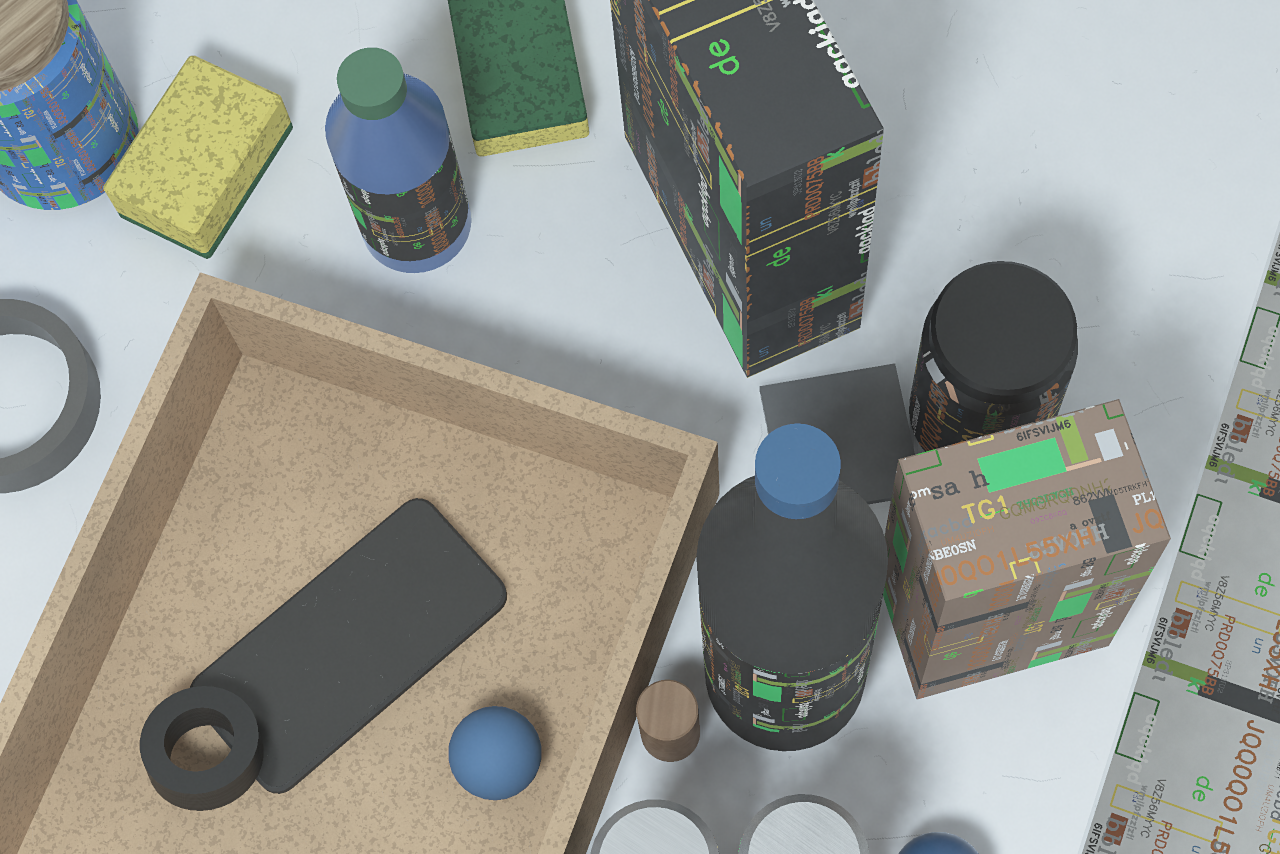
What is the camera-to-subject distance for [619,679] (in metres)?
1.016

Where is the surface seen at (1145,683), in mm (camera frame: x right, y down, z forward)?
(428, 217, 1954)

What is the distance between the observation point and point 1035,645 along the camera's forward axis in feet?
3.422

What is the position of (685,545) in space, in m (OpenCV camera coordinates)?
(0.021, 0.054, 1.059)

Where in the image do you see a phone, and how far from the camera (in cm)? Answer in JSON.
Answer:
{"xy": [356, 639], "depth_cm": 109.4}

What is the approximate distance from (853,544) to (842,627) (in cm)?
3.8

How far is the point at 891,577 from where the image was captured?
3.462 feet

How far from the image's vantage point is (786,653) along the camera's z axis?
907 millimetres

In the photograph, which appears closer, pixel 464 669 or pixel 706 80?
pixel 706 80

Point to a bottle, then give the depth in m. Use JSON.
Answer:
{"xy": [790, 594], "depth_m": 0.878}

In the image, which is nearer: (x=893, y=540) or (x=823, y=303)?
(x=893, y=540)

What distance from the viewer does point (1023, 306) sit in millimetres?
1026

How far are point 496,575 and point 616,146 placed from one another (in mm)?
239

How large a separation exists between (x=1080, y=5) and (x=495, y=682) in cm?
46.8

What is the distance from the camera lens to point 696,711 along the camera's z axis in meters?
1.037

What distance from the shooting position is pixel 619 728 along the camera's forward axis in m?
1.039

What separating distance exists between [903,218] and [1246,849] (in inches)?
36.92

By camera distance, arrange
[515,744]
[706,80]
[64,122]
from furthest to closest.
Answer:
[64,122] > [515,744] > [706,80]

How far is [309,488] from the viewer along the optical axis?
1130 mm
